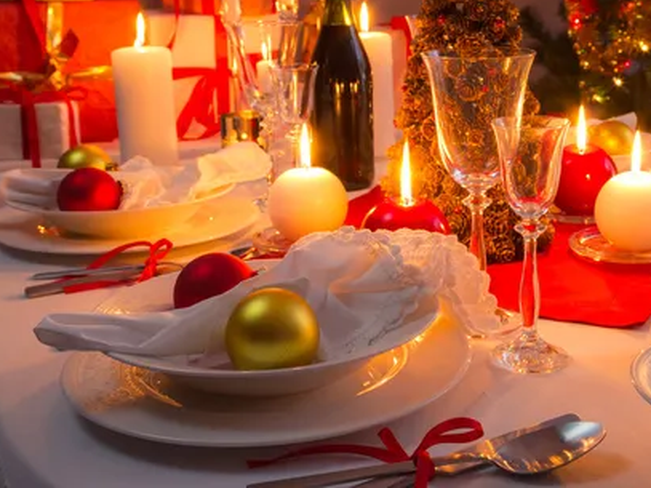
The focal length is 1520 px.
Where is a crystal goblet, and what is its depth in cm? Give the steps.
Position in the image: (531, 204)
Edges: (528, 370), (531, 117)
Apparent size = sqrt((531 - 528)^2 + (370 - 117)^2) = 253 px
Real size ≈ 18.5 cm
Depth = focal length * real size / apparent size = 1520 * 18.5 / 253 = 111.1 cm
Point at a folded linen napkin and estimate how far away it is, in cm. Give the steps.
Position in the image: (327, 282)
Edges: (39, 340), (483, 272)
Apparent size = sqrt((483 - 39)^2 + (340 - 272)^2) = 449 px
Real size ≈ 32.4 cm
Depth = focal length * real size / apparent size = 1520 * 32.4 / 449 = 109.7 cm
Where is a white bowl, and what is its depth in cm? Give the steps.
Position in the image: (250, 380)
Edges: (96, 309), (419, 338)
Apparent size = sqrt((419 - 96)^2 + (338 - 309)^2) = 324 px
Real size ≈ 21.4 cm
Depth = focal length * real size / apparent size = 1520 * 21.4 / 324 = 100.4 cm
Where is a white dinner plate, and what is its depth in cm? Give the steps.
Position in the image: (279, 415)
Edges: (80, 412), (464, 373)
Apparent size = sqrt((464 - 80)^2 + (412 - 373)^2) = 386 px
Real size ≈ 25.8 cm
Depth = focal length * real size / apparent size = 1520 * 25.8 / 386 = 101.6 cm
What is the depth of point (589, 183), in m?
1.515
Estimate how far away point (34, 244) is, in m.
1.387
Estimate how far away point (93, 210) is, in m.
1.404
